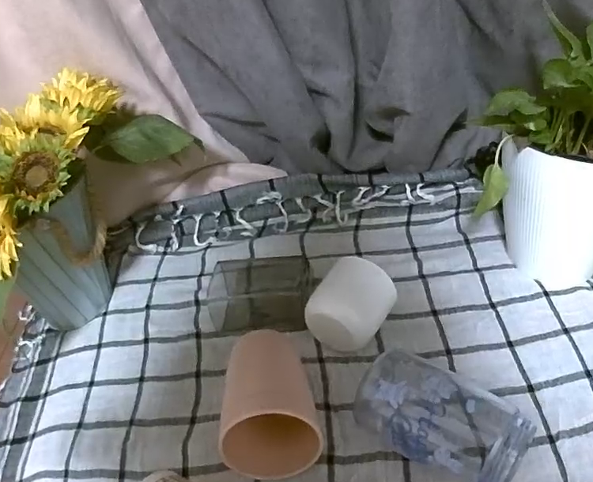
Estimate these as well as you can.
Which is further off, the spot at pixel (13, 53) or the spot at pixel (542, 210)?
spot at pixel (13, 53)
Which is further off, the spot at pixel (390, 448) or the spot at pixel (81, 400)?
spot at pixel (81, 400)
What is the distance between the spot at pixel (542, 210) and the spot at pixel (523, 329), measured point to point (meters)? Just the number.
0.115
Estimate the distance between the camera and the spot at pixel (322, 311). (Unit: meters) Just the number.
0.405
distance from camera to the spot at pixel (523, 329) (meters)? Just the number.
0.414
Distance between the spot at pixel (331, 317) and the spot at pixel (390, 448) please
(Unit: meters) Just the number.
0.118
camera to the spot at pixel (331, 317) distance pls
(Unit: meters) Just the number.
0.399
